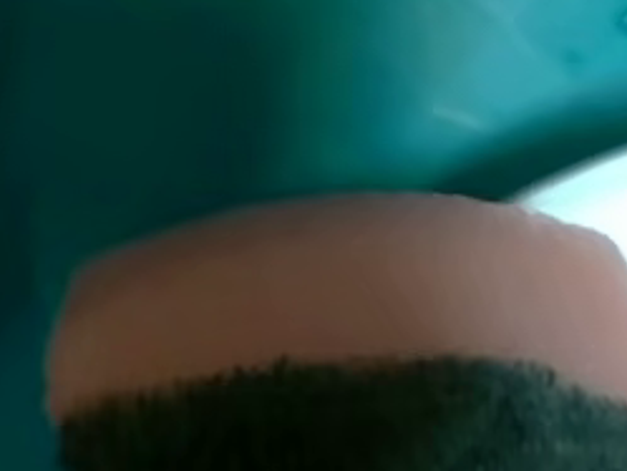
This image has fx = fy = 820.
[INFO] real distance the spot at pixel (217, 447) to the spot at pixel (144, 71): 5.9cm.
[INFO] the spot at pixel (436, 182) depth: 11.0cm.
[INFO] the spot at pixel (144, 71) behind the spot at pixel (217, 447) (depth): 4.3cm.
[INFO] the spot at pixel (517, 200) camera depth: 10.9cm.
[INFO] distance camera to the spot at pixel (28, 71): 10.8cm.
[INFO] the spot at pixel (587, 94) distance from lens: 10.7cm.
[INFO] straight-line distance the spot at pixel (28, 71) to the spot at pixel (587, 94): 7.2cm.
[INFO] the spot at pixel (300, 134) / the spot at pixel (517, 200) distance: 3.0cm.
